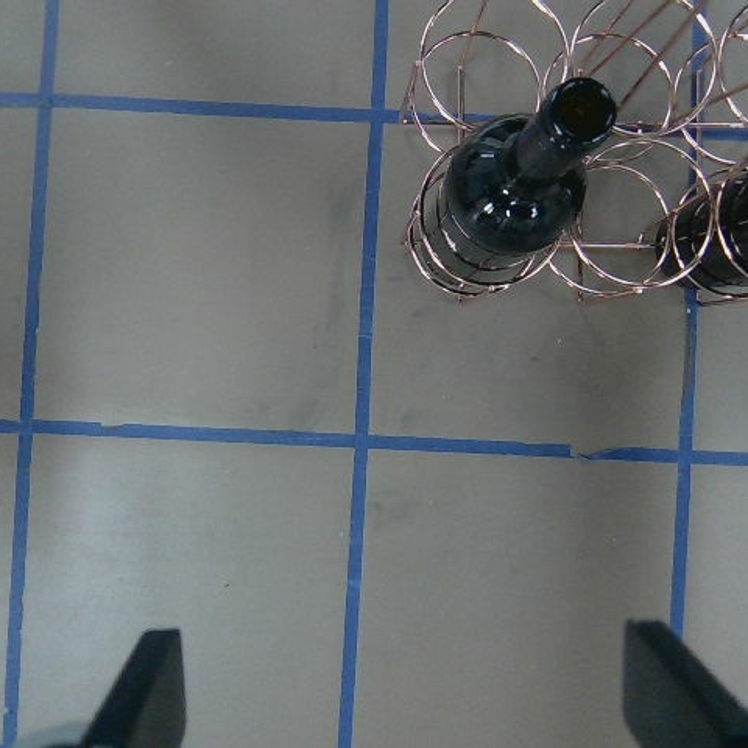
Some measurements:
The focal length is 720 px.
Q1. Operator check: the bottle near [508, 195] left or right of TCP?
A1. right

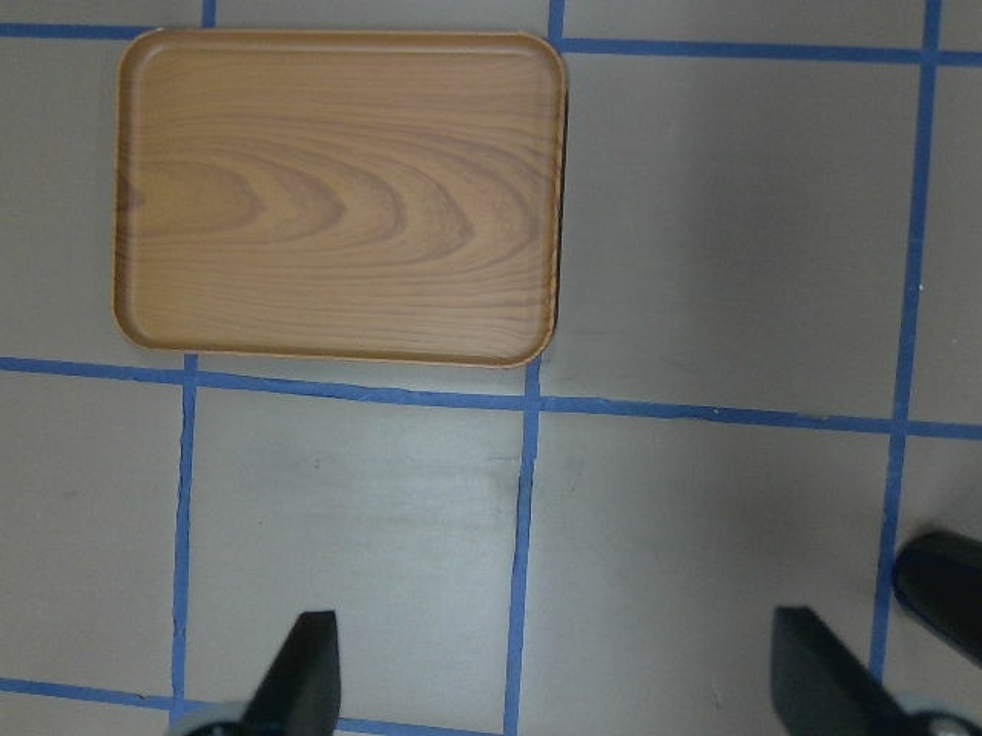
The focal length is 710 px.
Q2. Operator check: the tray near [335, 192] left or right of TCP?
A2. left

